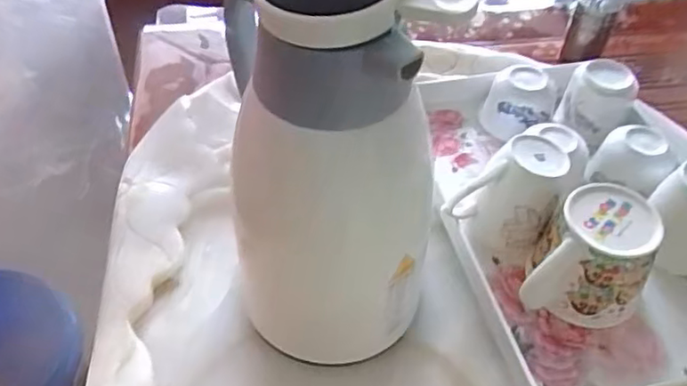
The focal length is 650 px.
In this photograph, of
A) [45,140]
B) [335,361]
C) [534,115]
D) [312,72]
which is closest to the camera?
[312,72]

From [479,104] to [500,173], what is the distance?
195 mm

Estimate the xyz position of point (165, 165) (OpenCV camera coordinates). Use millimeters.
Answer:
(-169, -26, 613)

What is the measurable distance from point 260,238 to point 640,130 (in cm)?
34.5

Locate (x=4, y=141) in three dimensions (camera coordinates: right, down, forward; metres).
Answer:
(-0.788, -0.119, 1.501)

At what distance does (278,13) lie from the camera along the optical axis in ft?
0.999

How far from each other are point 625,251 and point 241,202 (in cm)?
28.1

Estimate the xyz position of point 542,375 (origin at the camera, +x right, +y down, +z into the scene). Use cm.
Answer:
(14.5, 13.4, 47.2)

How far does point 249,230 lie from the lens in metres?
0.502

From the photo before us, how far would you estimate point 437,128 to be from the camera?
2.151 ft

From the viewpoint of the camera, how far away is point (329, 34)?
1.011 ft

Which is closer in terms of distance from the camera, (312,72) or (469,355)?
(312,72)

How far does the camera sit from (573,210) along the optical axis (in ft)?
1.557

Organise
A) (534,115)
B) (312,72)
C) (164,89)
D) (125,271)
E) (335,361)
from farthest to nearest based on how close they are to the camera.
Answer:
(164,89) → (534,115) → (125,271) → (335,361) → (312,72)

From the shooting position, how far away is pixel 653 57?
2.621 feet

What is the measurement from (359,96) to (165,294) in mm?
278

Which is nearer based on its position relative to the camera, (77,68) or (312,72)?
(312,72)

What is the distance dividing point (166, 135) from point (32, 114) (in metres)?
1.088

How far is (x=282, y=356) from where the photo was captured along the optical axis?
1.601 feet

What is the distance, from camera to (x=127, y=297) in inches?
20.10

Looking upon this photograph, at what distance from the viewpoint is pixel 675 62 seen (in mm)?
798

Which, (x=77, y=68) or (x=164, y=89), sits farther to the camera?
(x=77, y=68)

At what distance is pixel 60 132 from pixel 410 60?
4.536 ft
